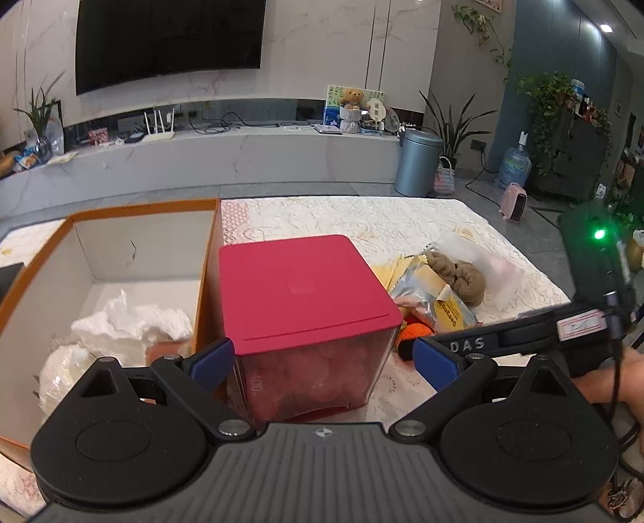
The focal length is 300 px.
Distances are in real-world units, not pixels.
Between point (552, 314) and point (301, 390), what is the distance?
0.18 m

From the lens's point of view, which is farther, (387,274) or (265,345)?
(387,274)

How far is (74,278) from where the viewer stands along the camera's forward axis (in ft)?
0.92

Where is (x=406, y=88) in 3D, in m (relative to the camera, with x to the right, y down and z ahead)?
(0.560, -1.204, 1.727)

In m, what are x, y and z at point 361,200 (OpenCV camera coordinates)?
(0.082, -0.144, 0.637)

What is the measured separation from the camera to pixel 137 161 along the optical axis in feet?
4.58

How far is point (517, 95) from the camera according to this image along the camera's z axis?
1807mm

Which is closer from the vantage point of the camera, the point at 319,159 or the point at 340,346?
the point at 340,346

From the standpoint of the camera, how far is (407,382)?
0.962 feet

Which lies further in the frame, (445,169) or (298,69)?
(445,169)

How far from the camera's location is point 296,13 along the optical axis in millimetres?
1282

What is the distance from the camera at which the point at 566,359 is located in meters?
0.14

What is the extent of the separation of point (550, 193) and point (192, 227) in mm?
3040

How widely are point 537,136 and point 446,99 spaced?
962mm

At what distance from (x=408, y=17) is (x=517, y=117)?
4.167ft

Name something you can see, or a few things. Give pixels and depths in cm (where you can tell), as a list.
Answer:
- open orange-edged cardboard box (209, 241): 25.0 cm
- red-lidded container (306, 318): 19.3 cm
- clear plastic bag (491, 262)
- lace tablecloth (362, 217)

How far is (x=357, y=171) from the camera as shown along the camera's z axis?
70.13 inches

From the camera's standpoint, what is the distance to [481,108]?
189.2cm
